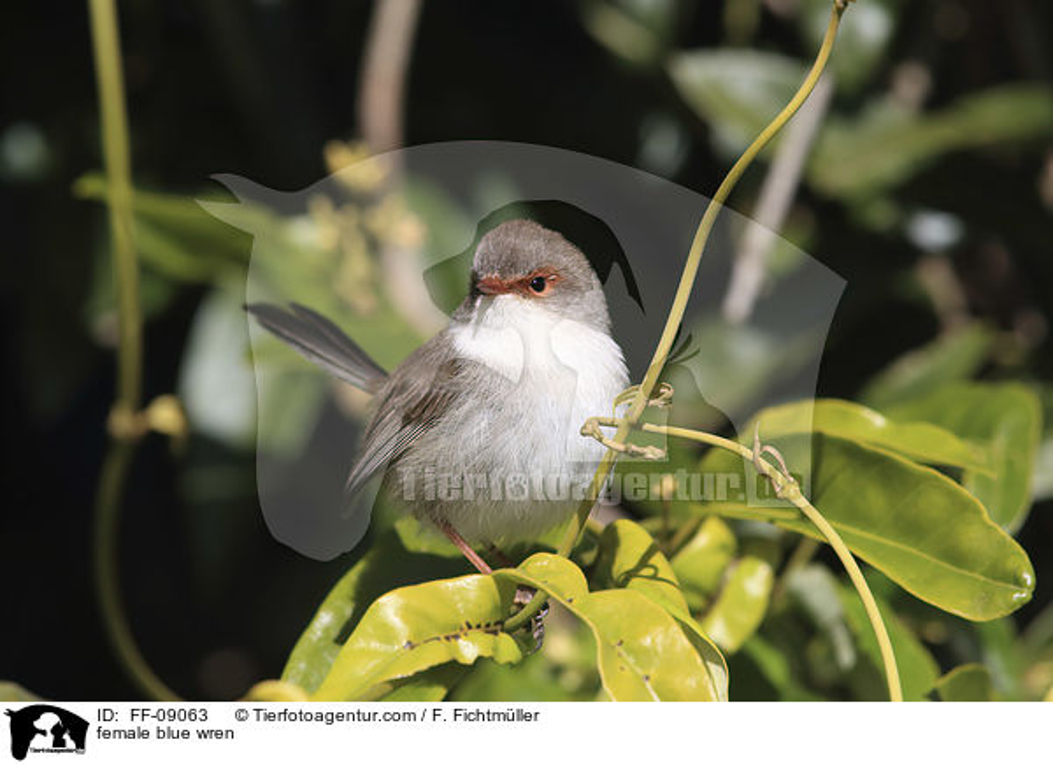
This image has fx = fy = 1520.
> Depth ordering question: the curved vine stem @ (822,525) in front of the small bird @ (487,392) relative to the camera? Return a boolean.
true
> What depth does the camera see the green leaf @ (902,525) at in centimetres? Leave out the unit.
26.8
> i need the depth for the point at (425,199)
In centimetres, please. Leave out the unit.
43.6
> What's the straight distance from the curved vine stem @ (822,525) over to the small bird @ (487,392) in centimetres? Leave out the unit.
7.5
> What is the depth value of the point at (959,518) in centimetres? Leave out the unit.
26.0
